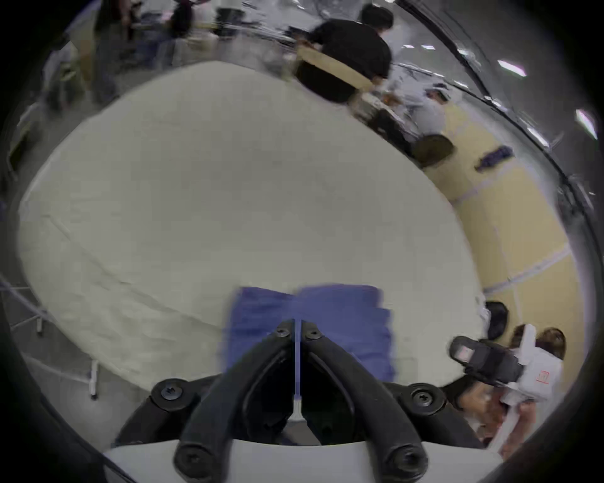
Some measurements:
Prompt: Checking: how far is the spot at pixel [449, 247] from my camera right now in centimeters? Return JSON.
Response: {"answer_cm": 65.1}

Prompt: is the spot at pixel [305, 215] nearer to camera compared to the spot at pixel [170, 240]
Return JSON.
Response: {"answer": false}

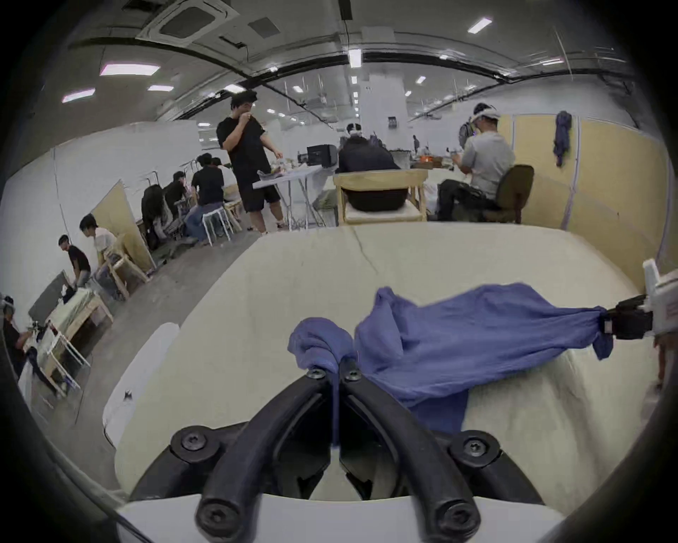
Prompt: Checking: how far is the spot at pixel [223, 291] from my camera right now in centimeters? Return JSON.
Response: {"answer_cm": 58.4}

Prompt: is the spot at pixel [310, 96] nearer to camera compared to the spot at pixel [432, 179]
Return JSON.
Response: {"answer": false}

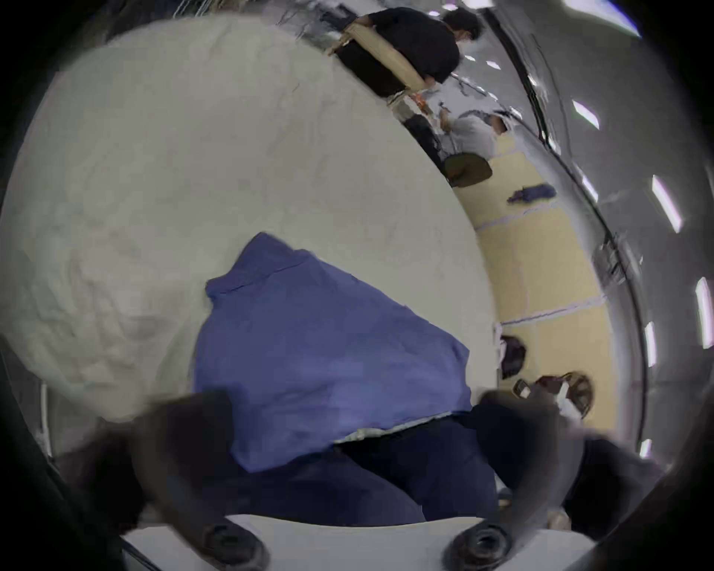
Prompt: Checking: how far is the spot at pixel [170, 281] from my camera right now in centimeters? Return JSON.
Response: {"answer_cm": 11.5}

Prompt: is the spot at pixel [399, 255] nearer to camera compared to the spot at pixel [488, 190]
Return JSON.
Response: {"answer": true}

